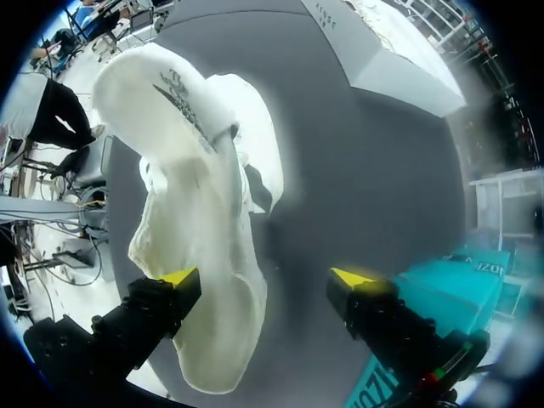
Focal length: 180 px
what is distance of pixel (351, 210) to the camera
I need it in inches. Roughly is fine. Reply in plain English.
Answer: The depth of pixel (351, 210) is 8 inches.
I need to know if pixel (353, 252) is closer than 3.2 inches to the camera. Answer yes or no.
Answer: no
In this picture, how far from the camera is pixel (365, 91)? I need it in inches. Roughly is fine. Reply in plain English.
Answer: As far as I can tell, pixel (365, 91) is 8 inches from the camera.
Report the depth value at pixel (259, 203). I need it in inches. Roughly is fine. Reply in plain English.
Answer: Looking through the camera, pixel (259, 203) is about 8 inches away.
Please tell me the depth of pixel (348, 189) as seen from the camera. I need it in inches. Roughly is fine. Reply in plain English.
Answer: Relative to the camera, pixel (348, 189) sits at a depth of 8 inches.
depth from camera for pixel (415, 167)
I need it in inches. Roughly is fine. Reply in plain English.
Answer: The estimated depth of pixel (415, 167) from the camera is 8 inches.
